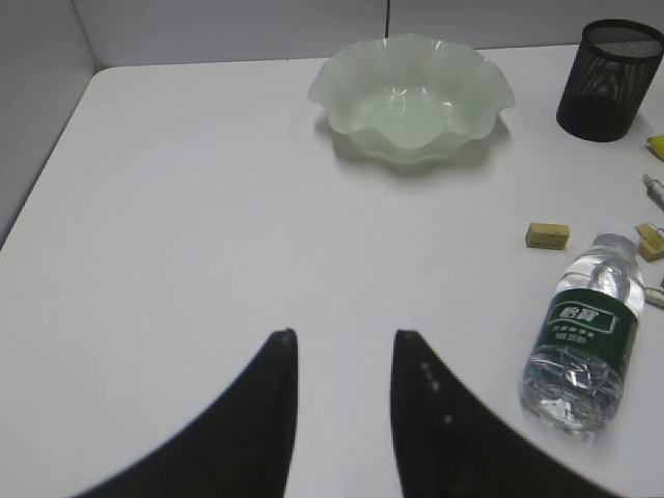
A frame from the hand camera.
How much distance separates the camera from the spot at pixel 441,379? About 9.3 cm
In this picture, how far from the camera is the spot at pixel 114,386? About 38.1 cm
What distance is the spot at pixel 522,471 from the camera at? About 6.6 cm
